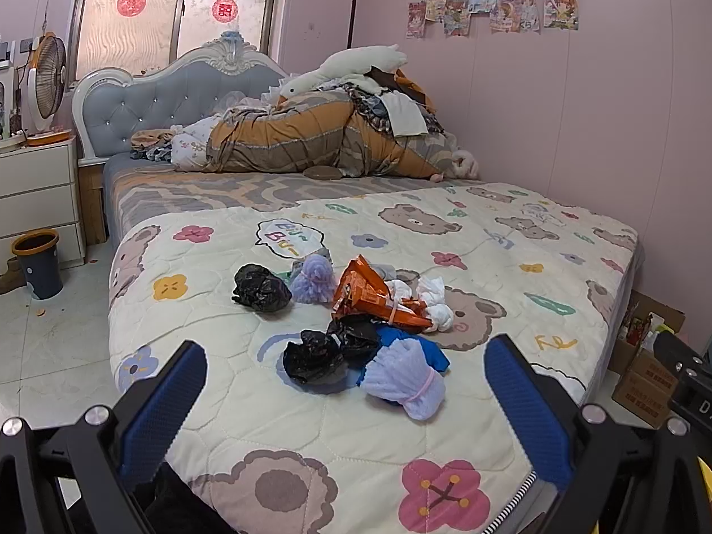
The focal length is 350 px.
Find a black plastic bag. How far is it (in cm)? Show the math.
Position in the image: (261, 290)
Edges: (234, 278), (289, 300)
Span in pixels = √((289 − 234)² + (300 − 278)²) = 59 px
Physical span ≈ 7.8 cm
Distance = focal length × physical span ÷ span in pixels = 350 × 7.8 ÷ 59 = 46.3 cm
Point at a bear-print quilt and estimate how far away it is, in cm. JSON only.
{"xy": [361, 497], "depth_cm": 22.4}
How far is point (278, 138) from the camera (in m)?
1.42
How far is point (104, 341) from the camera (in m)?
1.05
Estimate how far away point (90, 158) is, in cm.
154.3
